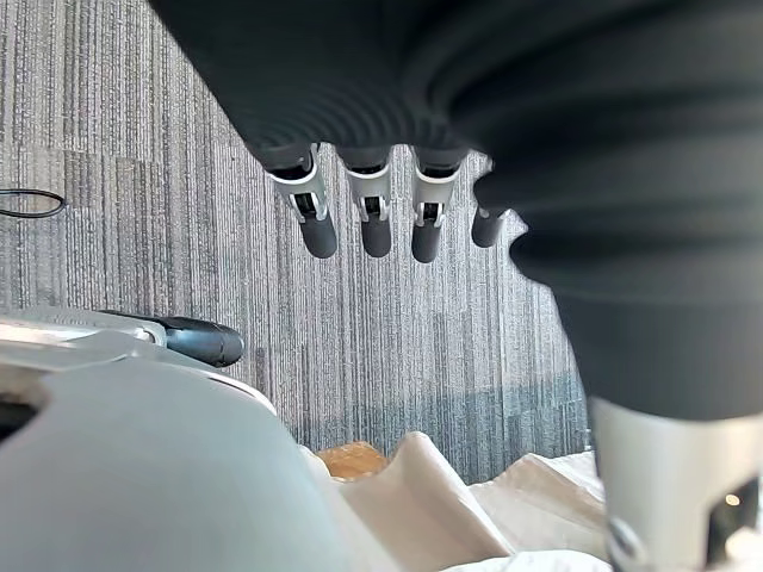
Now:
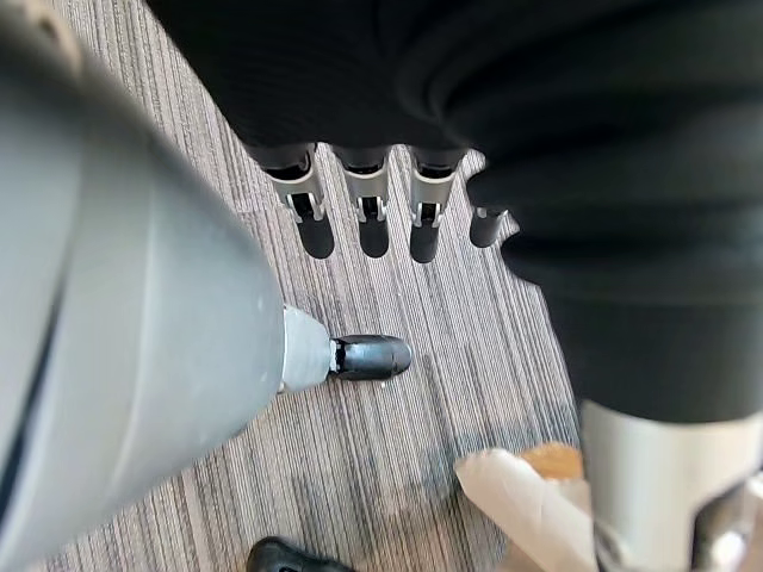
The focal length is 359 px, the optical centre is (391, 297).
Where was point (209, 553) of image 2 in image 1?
out of view
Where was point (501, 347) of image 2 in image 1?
[336, 352]
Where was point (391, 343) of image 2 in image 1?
[223, 334]
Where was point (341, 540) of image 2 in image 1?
hidden
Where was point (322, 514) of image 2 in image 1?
hidden
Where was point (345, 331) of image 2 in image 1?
[175, 311]
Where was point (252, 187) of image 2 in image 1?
[95, 129]
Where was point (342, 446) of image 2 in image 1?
hidden
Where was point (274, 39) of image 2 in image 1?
on the gripper
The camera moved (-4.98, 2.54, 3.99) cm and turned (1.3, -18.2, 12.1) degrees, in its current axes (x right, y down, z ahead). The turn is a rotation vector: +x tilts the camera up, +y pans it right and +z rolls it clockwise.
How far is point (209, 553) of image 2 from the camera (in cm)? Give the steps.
Same point in image 1: out of view, so can't triangulate
Depth: about 47.9 cm
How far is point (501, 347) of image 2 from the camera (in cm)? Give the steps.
Same point in image 1: (336, 352)
Lens distortion: small
Without the rotation = (336, 352) rotated by (-1.3, 18.2, -12.1) degrees = (464, 359)
Shift in x = 464 - 501 = -37 px
Pixels from centre = 464 - 391 = 73 px
Depth = (focal length * move right - pixels from centre * move ahead) / shift = (359 * (-4.98) - 73 * 3.99) / (-37) = (-1787.82 - 291.27) / (-37) = -2079.09 / (-37) = 56.2 cm
